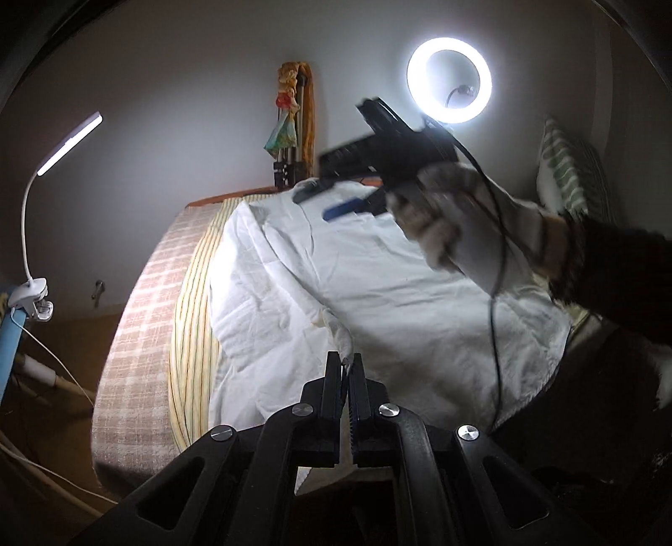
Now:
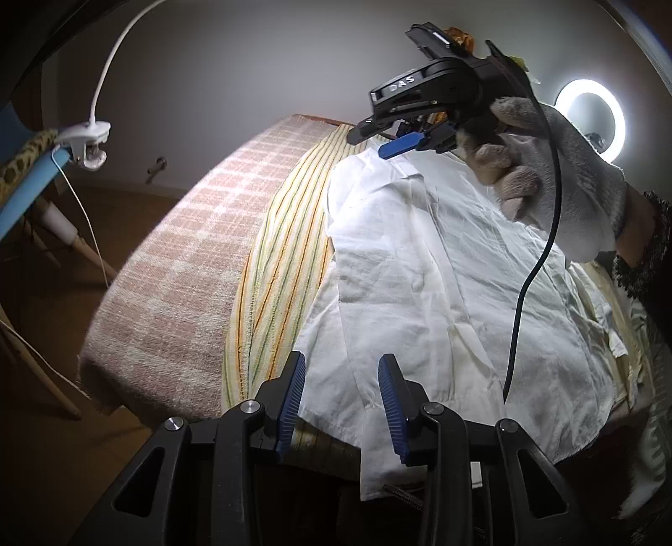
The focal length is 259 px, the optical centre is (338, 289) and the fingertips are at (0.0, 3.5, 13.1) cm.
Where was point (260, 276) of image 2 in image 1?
[179, 370]
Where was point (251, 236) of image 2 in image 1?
[168, 341]
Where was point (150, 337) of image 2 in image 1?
[128, 434]
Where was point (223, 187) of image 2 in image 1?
[141, 307]
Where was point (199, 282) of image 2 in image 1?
[145, 387]
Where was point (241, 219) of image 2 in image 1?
[159, 329]
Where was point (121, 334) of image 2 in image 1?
[111, 438]
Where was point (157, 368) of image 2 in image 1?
[138, 452]
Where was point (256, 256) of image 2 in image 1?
[173, 356]
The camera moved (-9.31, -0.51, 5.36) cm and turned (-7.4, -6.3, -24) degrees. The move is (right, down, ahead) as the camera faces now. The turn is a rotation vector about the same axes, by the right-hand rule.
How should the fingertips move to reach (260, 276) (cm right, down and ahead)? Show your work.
Match in image 1: (179, 370)
Lens distortion: too large to triangulate
Estimated depth ≈ 19.0 cm
Right of the camera ≈ -5.9 cm
Down from the camera ≈ -1.0 cm
From the fingertips = (right, down, depth) - fingertips = (-5.9, -1.0, 19.0) - (0.0, 3.5, 13.1) = (-5.9, -4.5, 5.9) cm
Would the fingertips close on that exact spot? no
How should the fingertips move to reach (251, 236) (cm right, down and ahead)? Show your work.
Match in image 1: (168, 341)
Lens distortion: too large to triangulate
Estimated depth ≈ 21.6 cm
Right of the camera ≈ -7.7 cm
Down from the camera ≈ -4.7 cm
From the fingertips = (right, down, depth) - fingertips = (-7.7, -4.7, 21.6) - (0.0, 3.5, 13.1) = (-7.7, -8.2, 8.5) cm
Would the fingertips close on that exact spot? no
